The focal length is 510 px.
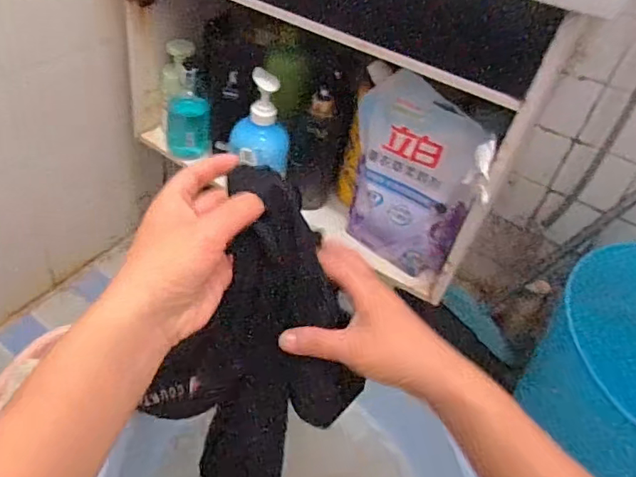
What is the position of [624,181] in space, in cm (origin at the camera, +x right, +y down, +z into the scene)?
(54.1, -10.9, 94.3)

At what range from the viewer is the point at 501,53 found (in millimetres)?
474

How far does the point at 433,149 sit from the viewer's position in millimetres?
631

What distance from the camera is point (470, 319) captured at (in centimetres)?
110.8

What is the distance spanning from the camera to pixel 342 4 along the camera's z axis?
549mm

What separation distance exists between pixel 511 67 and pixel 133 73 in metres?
0.581

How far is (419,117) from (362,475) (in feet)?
1.458

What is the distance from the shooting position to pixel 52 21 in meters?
0.702

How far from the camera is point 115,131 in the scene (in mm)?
903

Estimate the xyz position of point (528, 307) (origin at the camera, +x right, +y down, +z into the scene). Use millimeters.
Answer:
(393, 123, 1020)

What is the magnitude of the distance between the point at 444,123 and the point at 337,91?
0.577 feet

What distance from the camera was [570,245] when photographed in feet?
3.308

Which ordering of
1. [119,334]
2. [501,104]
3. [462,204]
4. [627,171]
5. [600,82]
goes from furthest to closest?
[627,171], [600,82], [462,204], [501,104], [119,334]

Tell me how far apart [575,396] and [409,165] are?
21.93 inches

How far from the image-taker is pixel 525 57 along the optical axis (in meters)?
0.464

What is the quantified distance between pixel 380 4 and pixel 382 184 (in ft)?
0.770

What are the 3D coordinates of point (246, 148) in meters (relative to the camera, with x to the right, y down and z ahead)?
(-0.104, -0.132, 0.711)

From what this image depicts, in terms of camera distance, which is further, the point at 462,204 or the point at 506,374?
the point at 506,374

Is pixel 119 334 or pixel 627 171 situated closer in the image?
pixel 119 334

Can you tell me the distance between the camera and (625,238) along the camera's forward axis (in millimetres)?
972

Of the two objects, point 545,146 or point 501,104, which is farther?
point 545,146

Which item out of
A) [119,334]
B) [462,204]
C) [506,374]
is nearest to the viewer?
[119,334]

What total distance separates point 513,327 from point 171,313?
2.947ft
